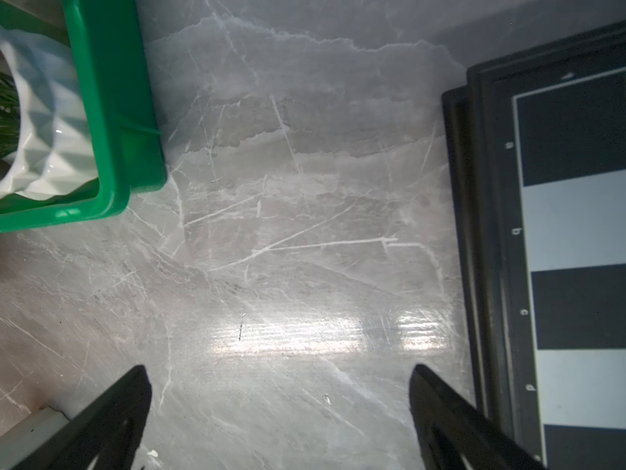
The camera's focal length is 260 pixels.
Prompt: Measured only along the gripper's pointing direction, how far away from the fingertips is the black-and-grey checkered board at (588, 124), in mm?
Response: 50

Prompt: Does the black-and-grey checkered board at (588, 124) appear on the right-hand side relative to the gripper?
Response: yes

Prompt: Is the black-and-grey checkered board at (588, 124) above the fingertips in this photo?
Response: yes

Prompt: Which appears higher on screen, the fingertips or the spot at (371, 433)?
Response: the fingertips

